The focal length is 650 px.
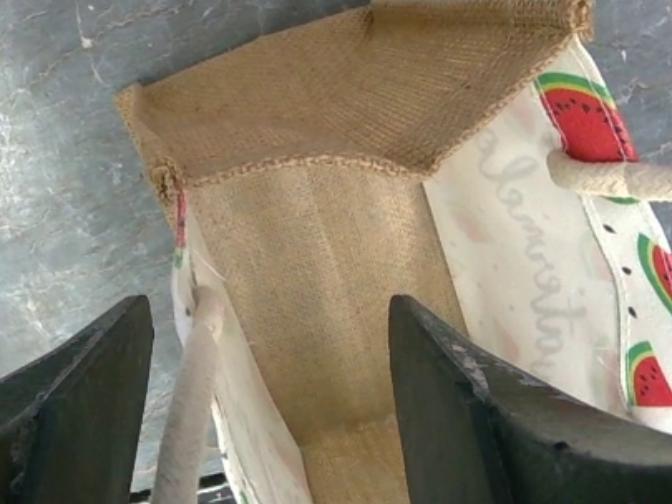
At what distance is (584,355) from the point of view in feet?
0.819

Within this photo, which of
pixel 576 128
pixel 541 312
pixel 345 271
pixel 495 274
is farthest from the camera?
pixel 345 271

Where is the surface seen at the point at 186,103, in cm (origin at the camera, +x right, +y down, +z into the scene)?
(-6.3, -6.2, 26.5)

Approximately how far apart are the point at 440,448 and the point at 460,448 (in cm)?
1.2

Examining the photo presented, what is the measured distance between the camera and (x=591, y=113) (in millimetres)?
190

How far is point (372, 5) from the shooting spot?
0.290 metres

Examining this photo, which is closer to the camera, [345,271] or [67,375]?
[67,375]

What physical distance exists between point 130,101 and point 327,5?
0.335 feet

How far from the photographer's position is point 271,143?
177mm

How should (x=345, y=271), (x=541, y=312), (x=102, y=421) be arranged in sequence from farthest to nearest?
(x=345, y=271), (x=541, y=312), (x=102, y=421)

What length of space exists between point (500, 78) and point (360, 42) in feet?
0.383

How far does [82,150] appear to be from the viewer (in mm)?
283

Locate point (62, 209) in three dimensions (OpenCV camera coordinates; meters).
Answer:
(-0.127, -0.020, 0.289)

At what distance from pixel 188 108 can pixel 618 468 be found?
0.235m

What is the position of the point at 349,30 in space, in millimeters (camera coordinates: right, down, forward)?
(6, -99, 286)

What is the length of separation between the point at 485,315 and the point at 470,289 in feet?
0.051

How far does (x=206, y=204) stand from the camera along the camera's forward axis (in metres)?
0.306

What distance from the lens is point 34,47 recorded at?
26.3cm

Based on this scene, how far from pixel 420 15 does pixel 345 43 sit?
4.9cm

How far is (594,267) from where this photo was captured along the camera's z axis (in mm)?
233

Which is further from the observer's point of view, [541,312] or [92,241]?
[92,241]

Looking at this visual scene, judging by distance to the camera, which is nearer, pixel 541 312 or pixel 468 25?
pixel 468 25

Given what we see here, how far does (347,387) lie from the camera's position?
359mm
